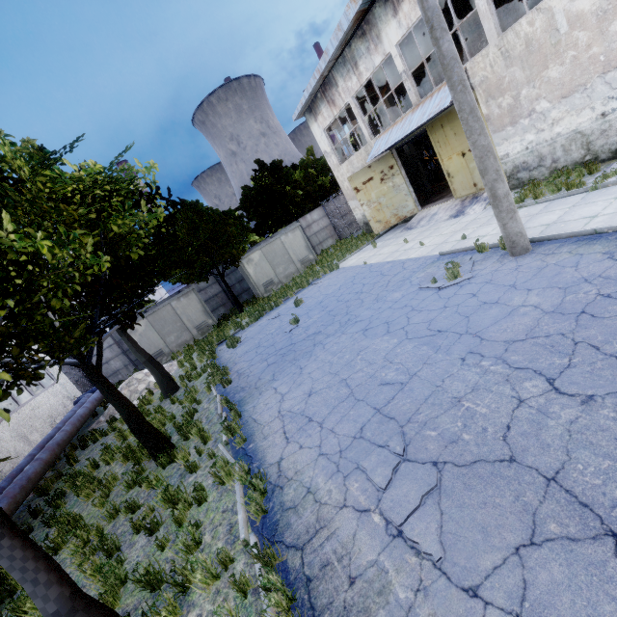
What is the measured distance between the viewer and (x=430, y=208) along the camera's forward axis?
17.7m

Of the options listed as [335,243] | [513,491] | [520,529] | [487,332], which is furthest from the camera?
[335,243]

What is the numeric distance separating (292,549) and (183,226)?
19835 millimetres

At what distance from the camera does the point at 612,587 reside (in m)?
2.31

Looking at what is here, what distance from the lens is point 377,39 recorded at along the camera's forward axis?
14570 mm

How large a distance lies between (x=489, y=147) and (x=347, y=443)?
7.13 m

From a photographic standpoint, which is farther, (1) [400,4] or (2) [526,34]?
(1) [400,4]

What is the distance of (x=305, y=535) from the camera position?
13.2ft

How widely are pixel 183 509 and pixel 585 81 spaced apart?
16.0 meters

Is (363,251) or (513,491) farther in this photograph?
(363,251)

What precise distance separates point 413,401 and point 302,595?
3.00 metres

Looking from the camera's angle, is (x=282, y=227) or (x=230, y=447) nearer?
(x=230, y=447)

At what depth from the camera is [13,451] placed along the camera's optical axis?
40.0 ft

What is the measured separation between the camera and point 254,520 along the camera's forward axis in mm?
4711

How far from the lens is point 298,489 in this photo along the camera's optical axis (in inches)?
189

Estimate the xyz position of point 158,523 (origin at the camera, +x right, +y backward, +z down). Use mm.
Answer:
(-2781, -5723, 3997)

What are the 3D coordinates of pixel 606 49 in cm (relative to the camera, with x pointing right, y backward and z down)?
(871, -901, -756)

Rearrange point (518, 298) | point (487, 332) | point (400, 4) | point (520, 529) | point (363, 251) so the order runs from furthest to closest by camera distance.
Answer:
point (363, 251) > point (400, 4) > point (518, 298) > point (487, 332) > point (520, 529)

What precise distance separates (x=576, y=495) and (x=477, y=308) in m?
4.29

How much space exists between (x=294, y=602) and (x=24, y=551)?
3.03 metres

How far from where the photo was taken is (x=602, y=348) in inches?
164

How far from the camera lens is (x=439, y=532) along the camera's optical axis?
3.24m

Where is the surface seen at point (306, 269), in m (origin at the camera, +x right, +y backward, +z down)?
(-0.19, -23.98, -3.04)
